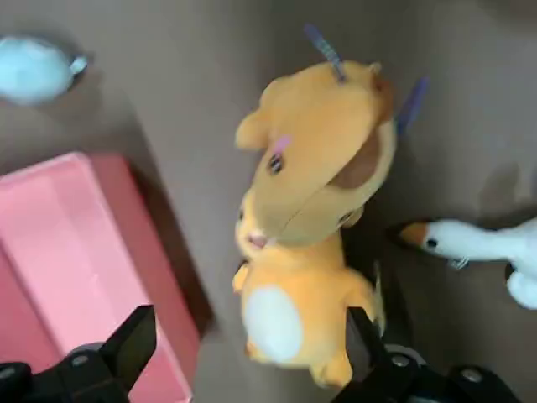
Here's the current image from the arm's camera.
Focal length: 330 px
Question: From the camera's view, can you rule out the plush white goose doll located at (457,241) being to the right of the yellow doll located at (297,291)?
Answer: No.

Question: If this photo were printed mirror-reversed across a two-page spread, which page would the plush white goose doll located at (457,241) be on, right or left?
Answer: Left.

